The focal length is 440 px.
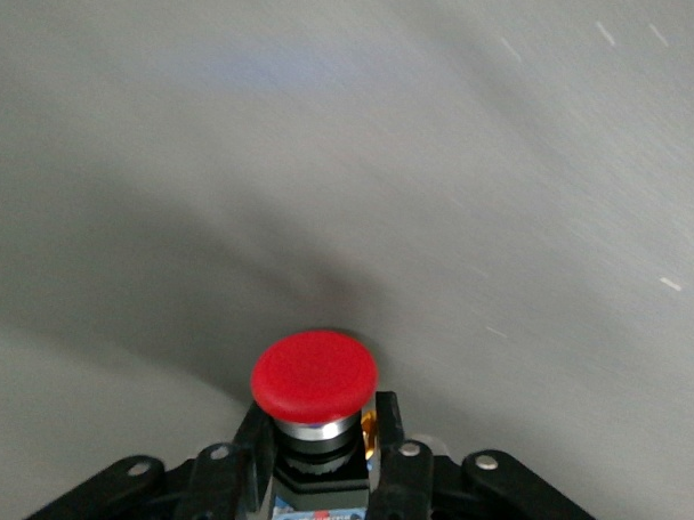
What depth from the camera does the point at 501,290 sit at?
0.496 ft

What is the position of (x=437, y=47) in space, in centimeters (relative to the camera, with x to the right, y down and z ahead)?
(2.5, -5.9, 12.4)

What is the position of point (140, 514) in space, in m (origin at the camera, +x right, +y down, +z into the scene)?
(-0.049, 0.060, 0.103)

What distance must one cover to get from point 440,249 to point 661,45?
0.083m

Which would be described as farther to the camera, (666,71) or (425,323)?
(425,323)

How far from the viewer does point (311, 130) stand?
134mm

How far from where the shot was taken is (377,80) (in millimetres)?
128

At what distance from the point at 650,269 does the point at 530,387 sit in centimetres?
5.9

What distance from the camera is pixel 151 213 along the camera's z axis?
0.481 ft

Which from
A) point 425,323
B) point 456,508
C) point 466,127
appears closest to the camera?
point 456,508

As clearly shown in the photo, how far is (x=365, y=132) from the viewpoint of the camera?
0.438 ft

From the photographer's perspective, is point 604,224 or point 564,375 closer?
point 604,224

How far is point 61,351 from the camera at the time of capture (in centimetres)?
17.0

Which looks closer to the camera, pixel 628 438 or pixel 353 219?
pixel 353 219

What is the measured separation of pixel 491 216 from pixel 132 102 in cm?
11.5

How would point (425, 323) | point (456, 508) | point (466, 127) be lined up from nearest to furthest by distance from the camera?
point (456, 508), point (466, 127), point (425, 323)

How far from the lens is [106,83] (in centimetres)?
13.2

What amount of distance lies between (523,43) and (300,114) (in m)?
0.066

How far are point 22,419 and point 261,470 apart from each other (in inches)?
4.77

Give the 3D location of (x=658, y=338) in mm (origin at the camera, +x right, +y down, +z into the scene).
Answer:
(112, 28, 155)

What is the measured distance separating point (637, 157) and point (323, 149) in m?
0.095

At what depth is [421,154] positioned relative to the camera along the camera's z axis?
0.135 meters

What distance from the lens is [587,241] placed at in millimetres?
143
